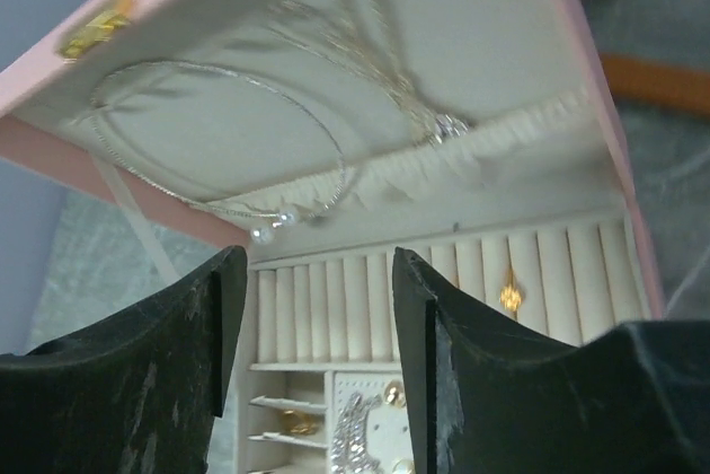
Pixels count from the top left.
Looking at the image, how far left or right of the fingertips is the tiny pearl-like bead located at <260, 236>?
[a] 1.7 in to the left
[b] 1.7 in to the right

a

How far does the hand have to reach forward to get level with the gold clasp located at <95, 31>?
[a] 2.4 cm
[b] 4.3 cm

b

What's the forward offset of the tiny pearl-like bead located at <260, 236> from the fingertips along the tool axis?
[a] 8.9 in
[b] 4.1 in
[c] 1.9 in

b

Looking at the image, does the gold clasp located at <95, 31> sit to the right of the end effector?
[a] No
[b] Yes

a

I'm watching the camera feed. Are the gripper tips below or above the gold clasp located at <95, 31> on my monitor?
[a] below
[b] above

a

